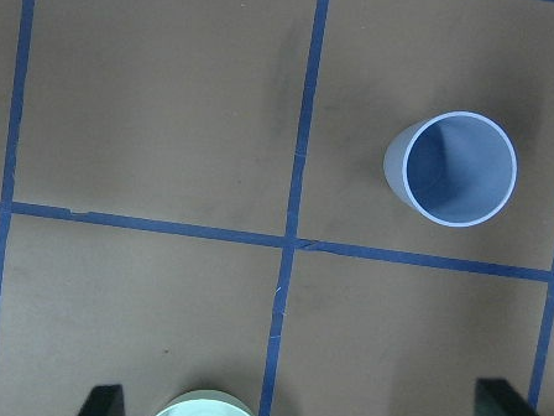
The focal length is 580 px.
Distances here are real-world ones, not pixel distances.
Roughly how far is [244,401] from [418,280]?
18.7cm

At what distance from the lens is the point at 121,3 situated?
0.47 meters

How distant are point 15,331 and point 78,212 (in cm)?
11.8

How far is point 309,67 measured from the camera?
48.1 cm

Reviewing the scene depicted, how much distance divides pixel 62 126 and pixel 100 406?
1.273 ft

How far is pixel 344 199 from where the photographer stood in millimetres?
497

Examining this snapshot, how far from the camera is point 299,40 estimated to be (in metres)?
0.48

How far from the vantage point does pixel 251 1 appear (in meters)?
0.47

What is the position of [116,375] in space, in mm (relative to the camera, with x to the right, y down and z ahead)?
(-140, 147, 504)

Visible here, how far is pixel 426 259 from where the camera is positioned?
1.664 feet

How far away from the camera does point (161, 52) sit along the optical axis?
47.3 centimetres

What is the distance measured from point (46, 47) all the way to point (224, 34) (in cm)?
14.9

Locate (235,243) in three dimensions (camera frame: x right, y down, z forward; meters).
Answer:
(-0.036, 0.030, 0.496)

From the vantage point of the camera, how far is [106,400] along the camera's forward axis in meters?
0.13

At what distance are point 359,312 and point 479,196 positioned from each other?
14.9cm

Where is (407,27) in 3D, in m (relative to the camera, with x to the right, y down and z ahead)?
(0.109, -0.151, 0.482)

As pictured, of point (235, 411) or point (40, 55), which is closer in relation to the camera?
point (40, 55)

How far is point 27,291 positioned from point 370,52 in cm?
35.6

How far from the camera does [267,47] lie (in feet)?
1.57

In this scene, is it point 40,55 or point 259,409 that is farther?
point 259,409
